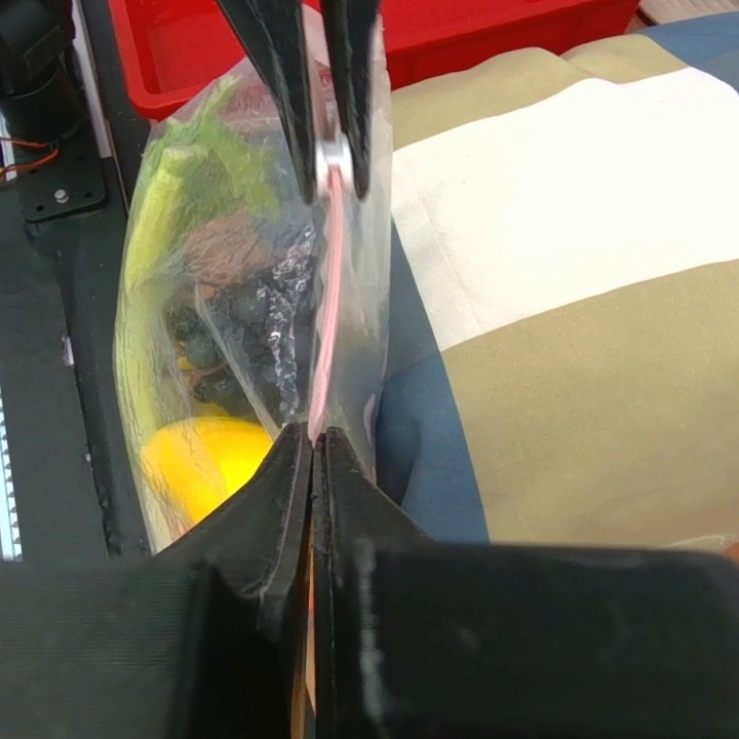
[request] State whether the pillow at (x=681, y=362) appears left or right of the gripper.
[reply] Right!
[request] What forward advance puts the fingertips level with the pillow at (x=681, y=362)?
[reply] Close to 0.115 metres.
